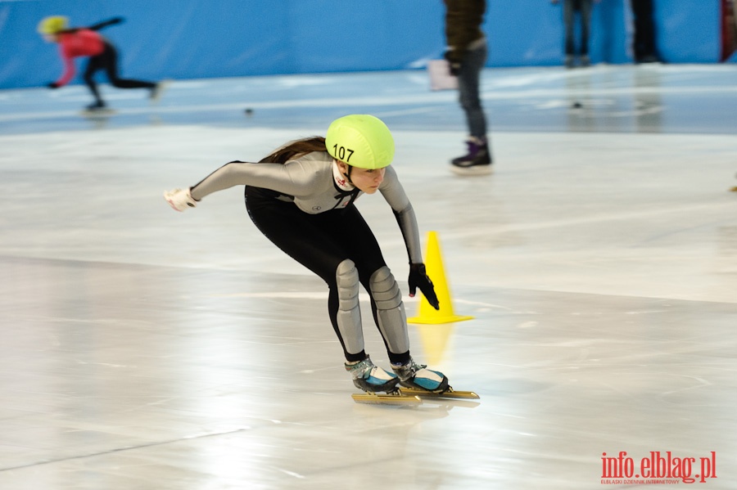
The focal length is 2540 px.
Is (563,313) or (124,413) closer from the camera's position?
(124,413)

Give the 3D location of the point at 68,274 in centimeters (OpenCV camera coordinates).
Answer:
(-188, 18, 1589)

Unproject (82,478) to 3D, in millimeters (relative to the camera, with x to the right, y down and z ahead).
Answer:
(-905, 740, 8031)

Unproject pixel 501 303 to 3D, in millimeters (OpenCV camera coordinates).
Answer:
(688, 305, 13141)

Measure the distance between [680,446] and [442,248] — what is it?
8.41 metres

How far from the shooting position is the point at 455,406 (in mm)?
9500

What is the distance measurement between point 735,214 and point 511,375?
8265mm

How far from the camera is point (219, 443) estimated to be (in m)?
8.70

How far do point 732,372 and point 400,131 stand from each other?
77.7 feet

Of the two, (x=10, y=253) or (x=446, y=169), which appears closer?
(x=10, y=253)

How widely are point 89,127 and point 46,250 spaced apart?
71.8 ft

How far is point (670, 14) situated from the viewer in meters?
53.0

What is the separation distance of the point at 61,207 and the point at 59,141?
504 inches

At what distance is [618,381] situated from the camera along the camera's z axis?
998 centimetres

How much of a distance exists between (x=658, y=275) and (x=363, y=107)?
26903mm

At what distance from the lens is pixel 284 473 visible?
315 inches

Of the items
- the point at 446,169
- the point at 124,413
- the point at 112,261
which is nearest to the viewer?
the point at 124,413

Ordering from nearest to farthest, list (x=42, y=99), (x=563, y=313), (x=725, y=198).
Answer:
(x=563, y=313) < (x=725, y=198) < (x=42, y=99)

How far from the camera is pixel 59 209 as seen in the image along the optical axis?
72.8 ft

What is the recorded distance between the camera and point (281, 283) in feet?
48.1

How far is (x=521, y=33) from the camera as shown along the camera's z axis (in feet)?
190

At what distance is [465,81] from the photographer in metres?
23.2

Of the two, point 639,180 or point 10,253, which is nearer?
point 10,253
